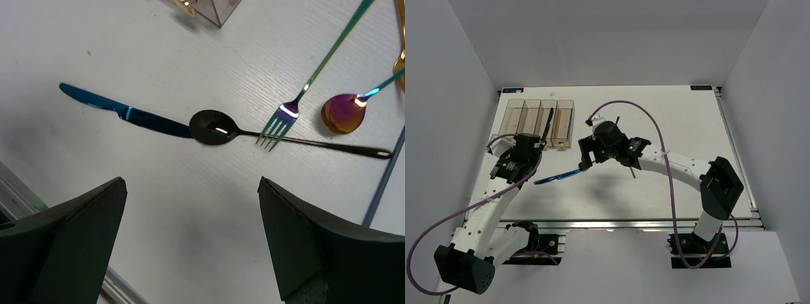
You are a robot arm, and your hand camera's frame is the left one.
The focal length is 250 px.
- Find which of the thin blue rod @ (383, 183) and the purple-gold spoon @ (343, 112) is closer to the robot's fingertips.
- the purple-gold spoon
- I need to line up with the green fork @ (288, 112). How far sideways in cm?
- 10 cm right to line up with the green fork @ (288, 112).
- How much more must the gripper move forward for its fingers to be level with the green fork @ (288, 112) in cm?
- The green fork @ (288, 112): 13 cm.
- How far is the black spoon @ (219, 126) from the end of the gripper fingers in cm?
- Around 14 cm to the black spoon @ (219, 126).
